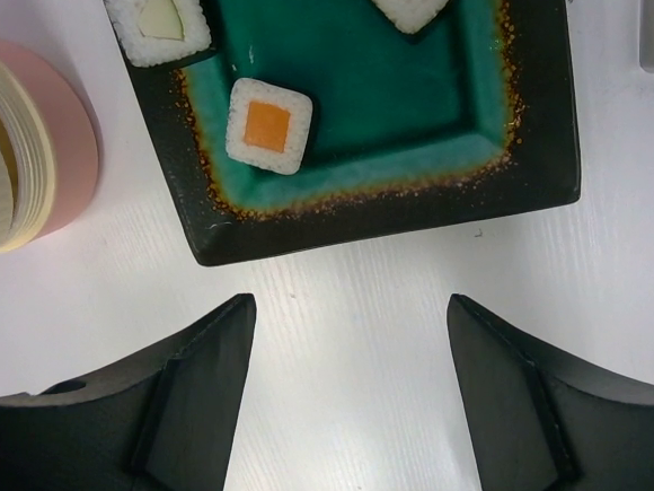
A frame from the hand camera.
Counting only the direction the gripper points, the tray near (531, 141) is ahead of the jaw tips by 9 cm.
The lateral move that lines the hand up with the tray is 9 cm to the right.
